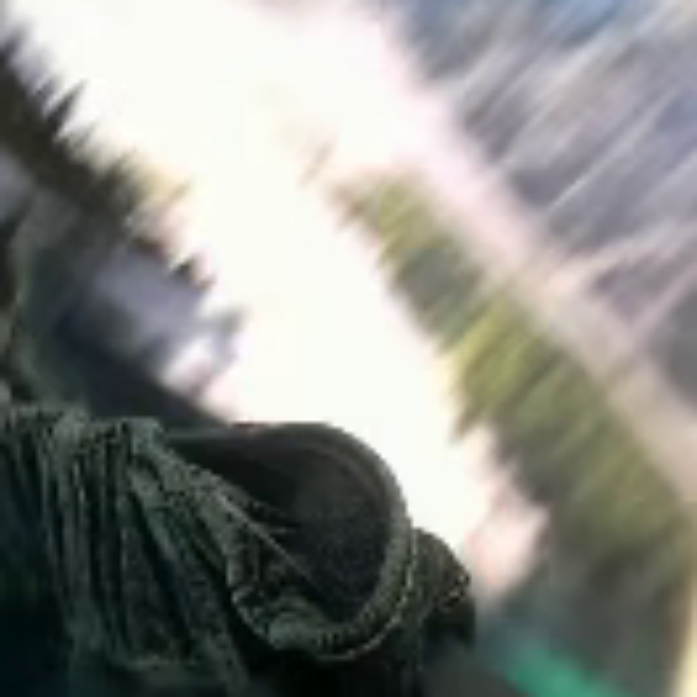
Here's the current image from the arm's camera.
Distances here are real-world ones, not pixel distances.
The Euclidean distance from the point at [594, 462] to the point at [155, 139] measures 23.5 cm.
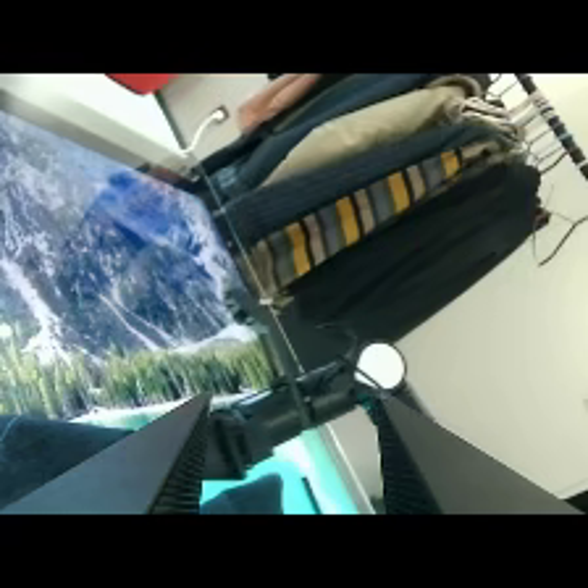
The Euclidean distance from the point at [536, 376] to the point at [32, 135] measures 152.9 cm.
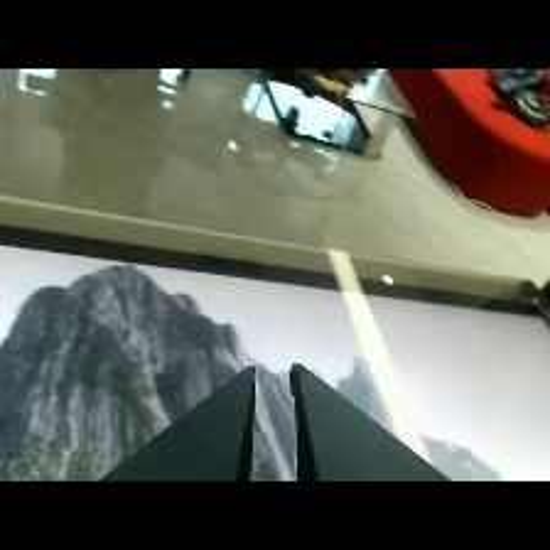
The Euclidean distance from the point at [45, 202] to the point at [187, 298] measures 27.2 cm.
